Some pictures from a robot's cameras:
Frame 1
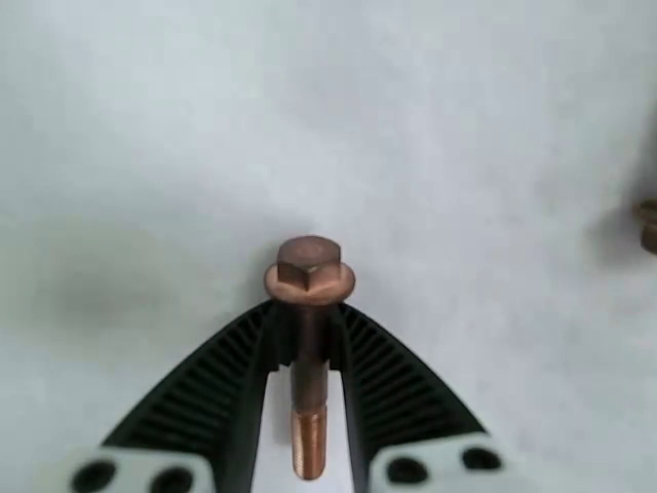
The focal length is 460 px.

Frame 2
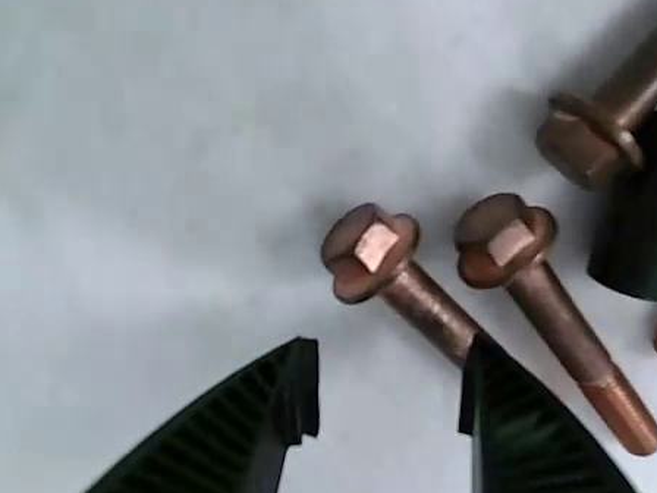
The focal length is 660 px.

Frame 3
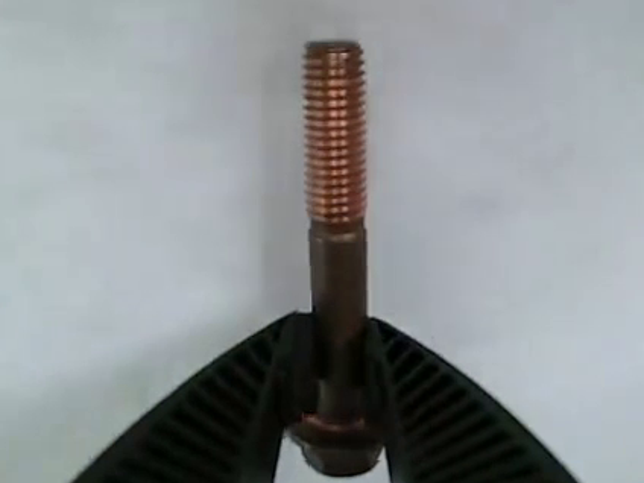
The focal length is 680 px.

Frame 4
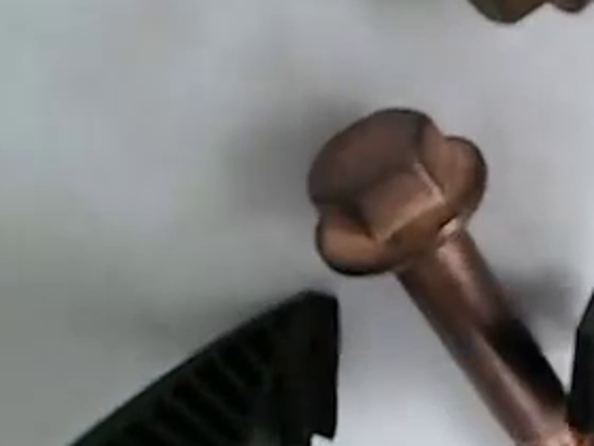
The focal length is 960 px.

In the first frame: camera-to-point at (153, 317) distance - 12.9 centimeters
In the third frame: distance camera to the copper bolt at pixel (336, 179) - 11.5 centimeters
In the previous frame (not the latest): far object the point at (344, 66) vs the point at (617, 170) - The point at (617, 170)
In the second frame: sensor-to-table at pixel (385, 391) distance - 14.6 centimeters
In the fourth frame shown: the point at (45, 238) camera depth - 11.2 centimeters
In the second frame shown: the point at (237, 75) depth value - 12.4 centimeters
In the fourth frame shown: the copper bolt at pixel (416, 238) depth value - 10.6 centimeters
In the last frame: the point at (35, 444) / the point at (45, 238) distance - 2.7 centimeters
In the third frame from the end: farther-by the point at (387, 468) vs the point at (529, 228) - 3.0 centimeters
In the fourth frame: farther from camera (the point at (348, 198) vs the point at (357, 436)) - The point at (357, 436)
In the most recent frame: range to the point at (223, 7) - 10.6 centimeters
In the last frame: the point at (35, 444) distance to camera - 12.2 centimeters
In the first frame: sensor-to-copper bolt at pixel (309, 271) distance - 10.7 centimeters
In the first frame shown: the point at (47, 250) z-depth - 12.2 centimeters
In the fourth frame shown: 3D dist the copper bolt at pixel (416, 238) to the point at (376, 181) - 0.8 centimeters
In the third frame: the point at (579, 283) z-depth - 15.7 centimeters
